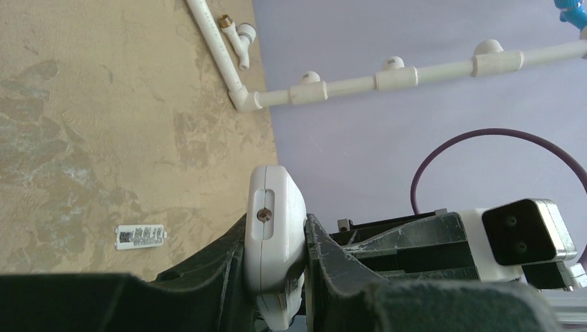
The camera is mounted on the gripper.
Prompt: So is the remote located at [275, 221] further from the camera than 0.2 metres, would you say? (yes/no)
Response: no

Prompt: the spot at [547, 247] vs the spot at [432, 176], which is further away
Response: the spot at [432, 176]

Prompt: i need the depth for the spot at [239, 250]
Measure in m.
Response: approximately 0.095 metres

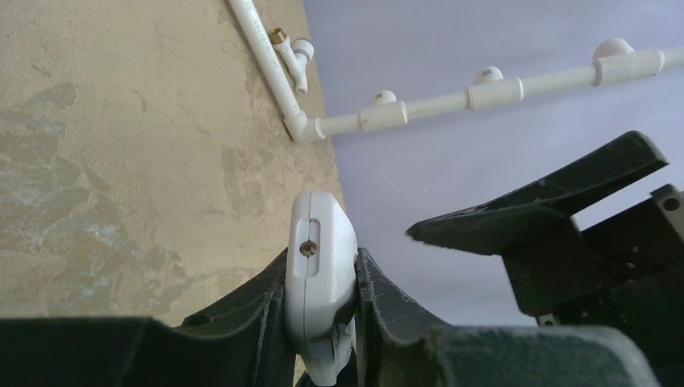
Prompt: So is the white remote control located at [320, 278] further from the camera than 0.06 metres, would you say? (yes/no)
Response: yes

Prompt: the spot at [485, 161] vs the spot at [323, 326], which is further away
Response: the spot at [485, 161]

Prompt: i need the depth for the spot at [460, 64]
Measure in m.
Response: approximately 0.700 metres

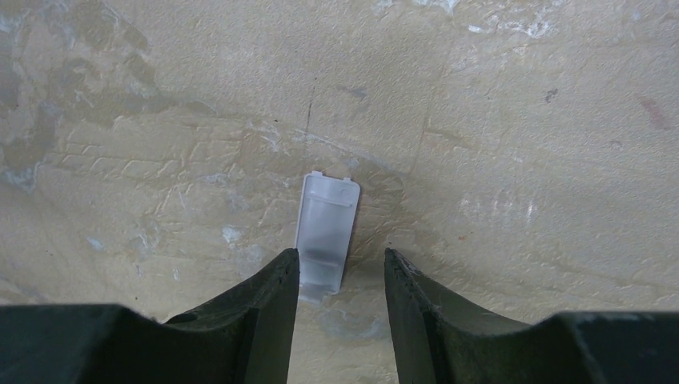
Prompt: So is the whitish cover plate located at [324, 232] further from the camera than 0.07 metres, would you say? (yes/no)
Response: yes

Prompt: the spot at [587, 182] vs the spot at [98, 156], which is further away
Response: the spot at [98, 156]

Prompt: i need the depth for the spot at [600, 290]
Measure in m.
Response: approximately 0.147 metres

